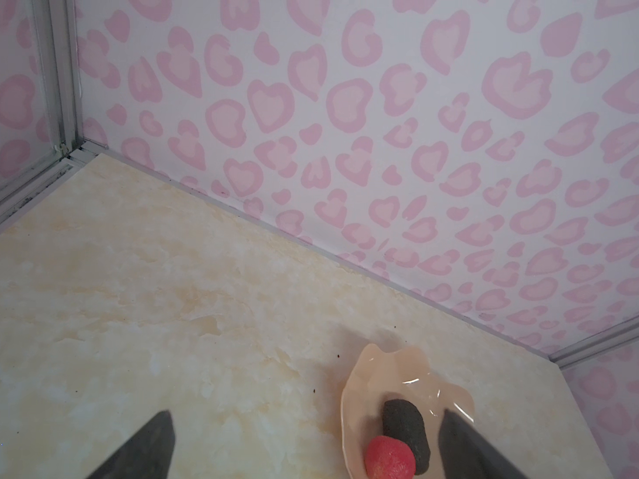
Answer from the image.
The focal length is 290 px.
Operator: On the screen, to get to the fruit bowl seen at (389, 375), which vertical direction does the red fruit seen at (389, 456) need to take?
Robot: up
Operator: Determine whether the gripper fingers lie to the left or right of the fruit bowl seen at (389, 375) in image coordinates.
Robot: left
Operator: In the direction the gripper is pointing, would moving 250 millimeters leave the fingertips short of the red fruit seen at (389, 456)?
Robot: nope
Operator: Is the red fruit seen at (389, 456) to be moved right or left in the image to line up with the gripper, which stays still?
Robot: left
